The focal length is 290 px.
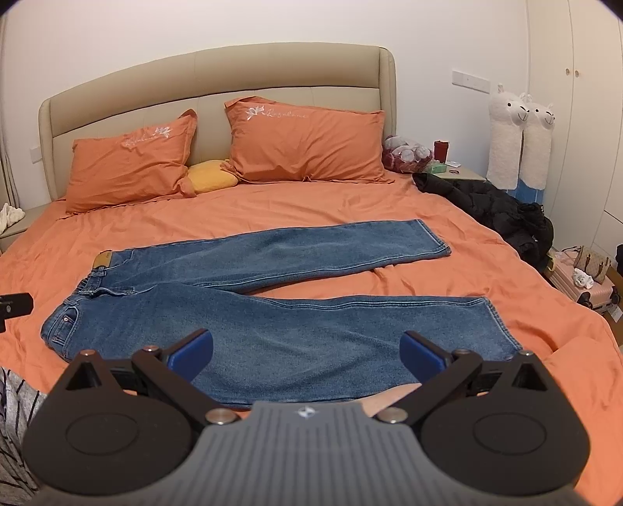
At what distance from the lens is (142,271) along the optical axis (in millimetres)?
598

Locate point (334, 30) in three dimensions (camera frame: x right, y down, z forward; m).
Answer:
(0.099, -1.143, 1.068)

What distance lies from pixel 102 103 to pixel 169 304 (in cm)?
135.7

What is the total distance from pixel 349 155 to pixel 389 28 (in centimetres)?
82.5

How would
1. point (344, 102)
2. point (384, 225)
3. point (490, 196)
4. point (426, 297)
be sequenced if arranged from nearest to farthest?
point (426, 297)
point (384, 225)
point (490, 196)
point (344, 102)

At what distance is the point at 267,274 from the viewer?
0.56 m

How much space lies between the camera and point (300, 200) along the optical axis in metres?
0.90

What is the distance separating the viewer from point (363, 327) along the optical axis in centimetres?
43.5

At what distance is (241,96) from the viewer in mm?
1137

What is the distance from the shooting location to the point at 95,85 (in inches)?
38.24

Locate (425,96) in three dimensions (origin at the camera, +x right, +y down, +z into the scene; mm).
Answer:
(595, -897, 1266)

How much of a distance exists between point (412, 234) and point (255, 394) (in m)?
0.51

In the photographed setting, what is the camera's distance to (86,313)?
46.4cm

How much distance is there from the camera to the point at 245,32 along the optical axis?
3.382 ft

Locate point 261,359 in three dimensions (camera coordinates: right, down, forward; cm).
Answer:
(-7.6, 13.7, 40.0)

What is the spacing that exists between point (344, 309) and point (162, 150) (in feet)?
3.29

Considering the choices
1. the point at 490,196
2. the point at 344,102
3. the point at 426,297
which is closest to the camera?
the point at 426,297

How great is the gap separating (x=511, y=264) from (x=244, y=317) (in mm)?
532

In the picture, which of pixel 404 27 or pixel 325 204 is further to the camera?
pixel 404 27

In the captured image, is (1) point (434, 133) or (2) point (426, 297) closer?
(2) point (426, 297)

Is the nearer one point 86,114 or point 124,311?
point 124,311

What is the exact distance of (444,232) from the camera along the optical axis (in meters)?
0.67

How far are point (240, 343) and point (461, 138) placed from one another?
1.61 meters
